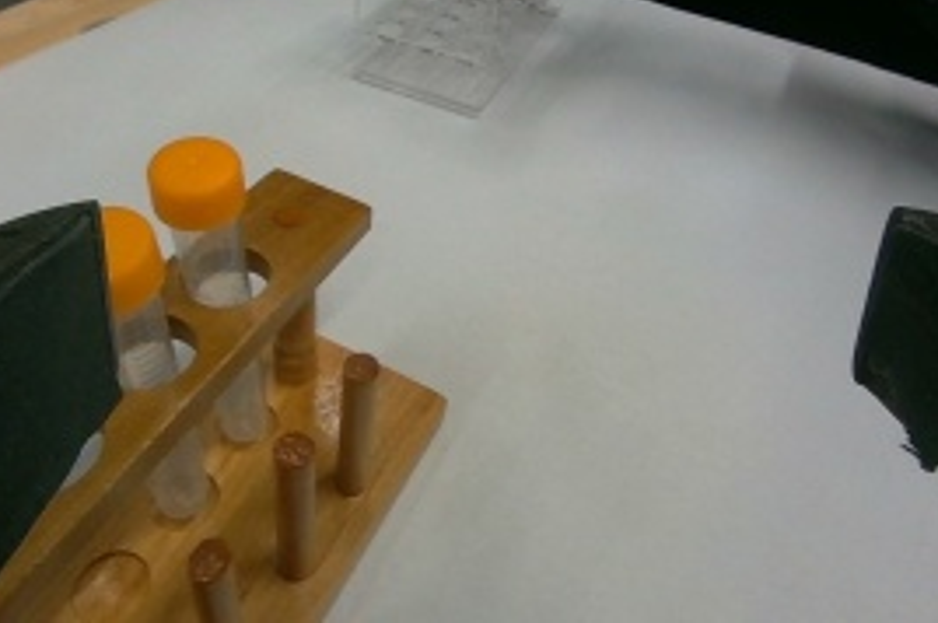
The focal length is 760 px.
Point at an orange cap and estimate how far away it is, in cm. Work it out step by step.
Position in the image: (194, 176)
Edge pixels: (148, 183), (243, 183)
Size in the image = 243 − 148 = 95 px
True size ≈ 2.0 cm
Distance = focal length × true size ÷ size in the image = 760 × 2.0 ÷ 95 = 16.0 cm
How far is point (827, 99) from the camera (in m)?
0.472
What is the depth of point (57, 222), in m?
0.080
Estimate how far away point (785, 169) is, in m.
0.410
